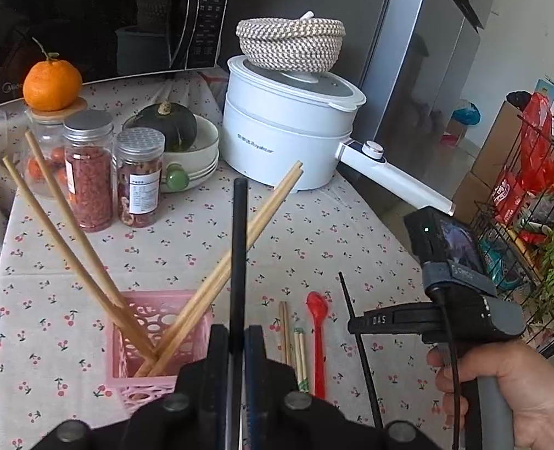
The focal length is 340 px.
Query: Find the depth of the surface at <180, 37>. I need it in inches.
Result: About 21.6 inches.
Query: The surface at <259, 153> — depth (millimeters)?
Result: About 520 millimeters.
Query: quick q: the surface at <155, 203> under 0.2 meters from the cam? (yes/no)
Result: No.
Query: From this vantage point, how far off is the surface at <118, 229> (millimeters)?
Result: About 405 millimeters.
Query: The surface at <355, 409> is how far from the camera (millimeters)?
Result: About 301 millimeters.
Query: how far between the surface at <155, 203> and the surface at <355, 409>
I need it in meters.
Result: About 0.342 meters.
